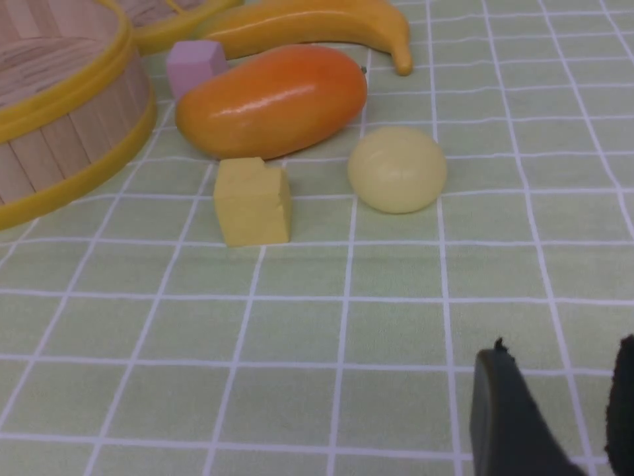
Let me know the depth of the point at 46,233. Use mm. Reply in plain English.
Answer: Somewhere near 362mm.
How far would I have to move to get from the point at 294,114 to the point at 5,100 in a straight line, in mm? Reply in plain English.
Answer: Best guess: 217mm.
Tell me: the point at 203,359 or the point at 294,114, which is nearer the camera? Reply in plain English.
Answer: the point at 203,359
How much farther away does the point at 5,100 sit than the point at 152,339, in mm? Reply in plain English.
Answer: About 139mm.
